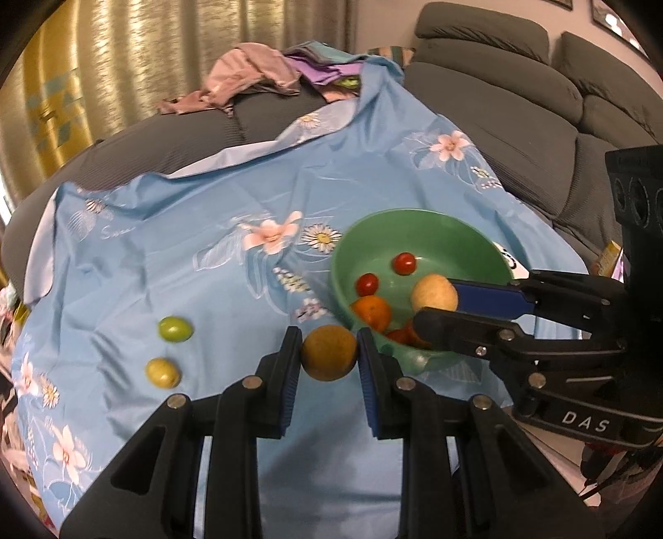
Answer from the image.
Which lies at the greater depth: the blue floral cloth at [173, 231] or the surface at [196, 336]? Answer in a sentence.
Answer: The blue floral cloth at [173, 231] is farther.
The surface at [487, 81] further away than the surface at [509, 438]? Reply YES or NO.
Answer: YES
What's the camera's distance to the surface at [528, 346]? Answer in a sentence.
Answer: That's 72 mm.
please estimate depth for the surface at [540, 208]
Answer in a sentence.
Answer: It's roughly 546 mm from the lens.
